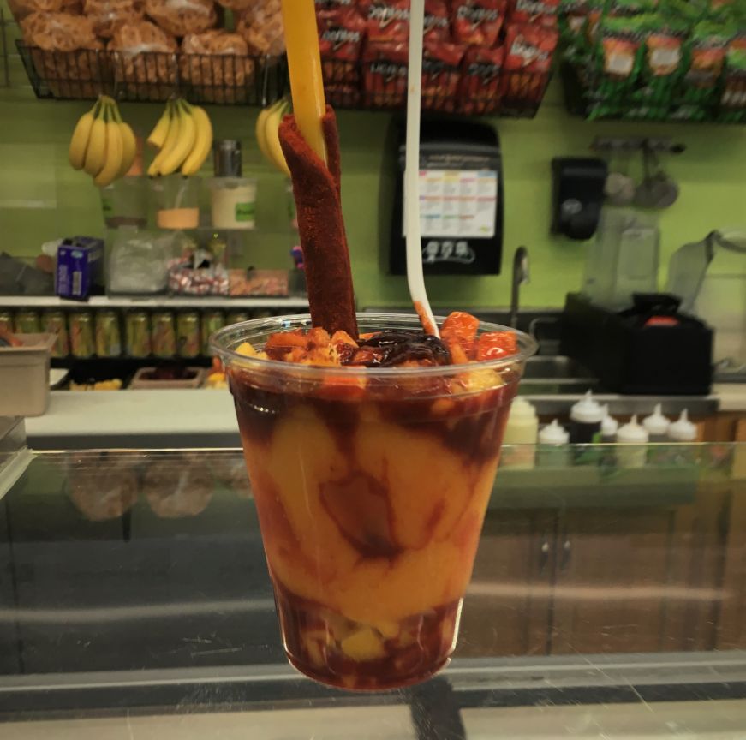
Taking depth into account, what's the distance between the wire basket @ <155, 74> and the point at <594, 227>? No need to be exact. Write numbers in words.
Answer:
one hundred ten centimetres
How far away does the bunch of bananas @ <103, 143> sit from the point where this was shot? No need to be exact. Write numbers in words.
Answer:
two hundred fifty-six centimetres
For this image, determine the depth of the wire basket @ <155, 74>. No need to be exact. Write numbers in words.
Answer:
two hundred fifty-five centimetres
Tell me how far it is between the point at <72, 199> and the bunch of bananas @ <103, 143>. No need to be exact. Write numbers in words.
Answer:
thirty centimetres
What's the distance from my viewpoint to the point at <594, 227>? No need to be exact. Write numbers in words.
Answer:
two hundred eighty-four centimetres
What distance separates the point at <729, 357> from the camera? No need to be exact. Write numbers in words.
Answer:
two hundred seventy centimetres
